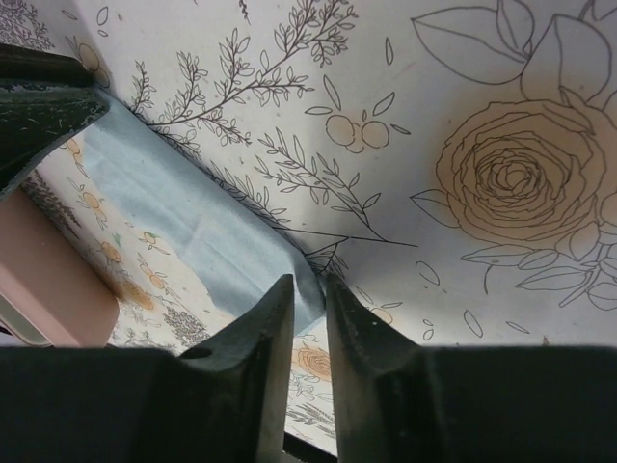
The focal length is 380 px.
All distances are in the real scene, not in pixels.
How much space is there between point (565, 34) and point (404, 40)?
32 millimetres

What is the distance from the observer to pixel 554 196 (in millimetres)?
91

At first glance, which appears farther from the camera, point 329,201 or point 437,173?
point 329,201

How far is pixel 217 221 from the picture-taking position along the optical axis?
157 millimetres

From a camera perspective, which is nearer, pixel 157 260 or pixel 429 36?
pixel 429 36

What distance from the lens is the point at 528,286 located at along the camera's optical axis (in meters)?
0.109

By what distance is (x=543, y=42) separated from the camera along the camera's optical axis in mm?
74

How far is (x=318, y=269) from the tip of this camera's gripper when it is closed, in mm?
8

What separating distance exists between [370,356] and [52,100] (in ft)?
0.429

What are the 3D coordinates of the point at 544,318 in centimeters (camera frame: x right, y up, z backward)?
(7.0, -2.5, -11.3)

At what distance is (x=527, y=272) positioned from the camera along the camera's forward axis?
107 millimetres

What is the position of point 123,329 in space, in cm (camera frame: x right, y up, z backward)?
(-16.8, -8.4, -33.4)

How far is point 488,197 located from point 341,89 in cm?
4.8

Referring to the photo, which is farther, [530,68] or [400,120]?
[400,120]

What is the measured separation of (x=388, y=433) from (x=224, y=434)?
2.1 centimetres

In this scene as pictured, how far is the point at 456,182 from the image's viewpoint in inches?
3.98

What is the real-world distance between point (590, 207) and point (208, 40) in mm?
112

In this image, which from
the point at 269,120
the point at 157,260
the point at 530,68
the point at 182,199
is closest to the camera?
the point at 530,68

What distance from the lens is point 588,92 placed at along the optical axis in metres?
0.076

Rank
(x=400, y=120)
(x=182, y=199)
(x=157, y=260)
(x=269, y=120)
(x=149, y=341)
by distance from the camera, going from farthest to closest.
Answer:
(x=149, y=341) → (x=157, y=260) → (x=182, y=199) → (x=269, y=120) → (x=400, y=120)

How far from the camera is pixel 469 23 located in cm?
7.8

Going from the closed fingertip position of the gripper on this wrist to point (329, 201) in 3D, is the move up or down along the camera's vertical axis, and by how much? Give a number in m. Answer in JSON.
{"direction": "up", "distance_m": 0.031}

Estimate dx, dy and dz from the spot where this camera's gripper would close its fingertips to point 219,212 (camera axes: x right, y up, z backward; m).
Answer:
(-0.036, 0.029, -0.003)

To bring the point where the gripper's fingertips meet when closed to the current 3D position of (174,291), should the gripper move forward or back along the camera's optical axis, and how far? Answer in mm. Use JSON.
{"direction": "forward", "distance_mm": 82}

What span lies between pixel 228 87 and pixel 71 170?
0.134 metres

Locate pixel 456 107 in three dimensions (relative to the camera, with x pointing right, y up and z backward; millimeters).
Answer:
(34, 31, -90)

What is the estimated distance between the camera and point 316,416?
24.2cm
